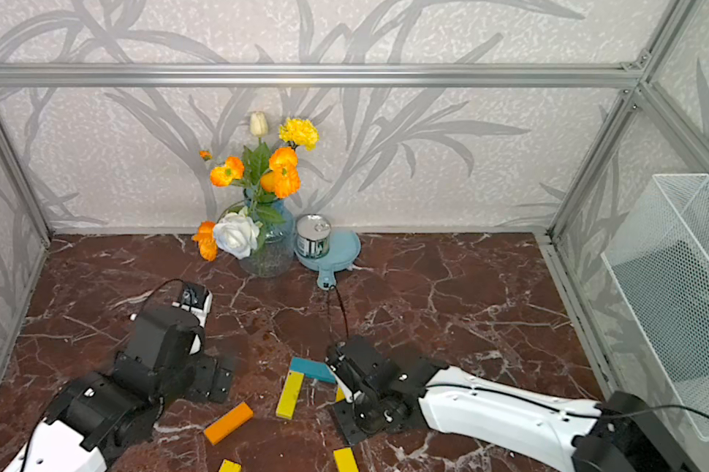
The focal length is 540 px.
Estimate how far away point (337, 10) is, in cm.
90.1
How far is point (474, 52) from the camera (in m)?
0.96
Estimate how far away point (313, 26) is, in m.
0.92
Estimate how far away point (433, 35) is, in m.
0.93
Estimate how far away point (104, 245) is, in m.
1.22
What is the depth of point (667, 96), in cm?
93.0
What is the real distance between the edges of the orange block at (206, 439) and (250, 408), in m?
0.09
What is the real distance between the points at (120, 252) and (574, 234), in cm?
102.7
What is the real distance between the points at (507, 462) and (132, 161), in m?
0.91
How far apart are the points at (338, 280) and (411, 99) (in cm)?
38.1
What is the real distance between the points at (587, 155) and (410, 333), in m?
0.53
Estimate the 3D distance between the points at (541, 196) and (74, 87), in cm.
100.6
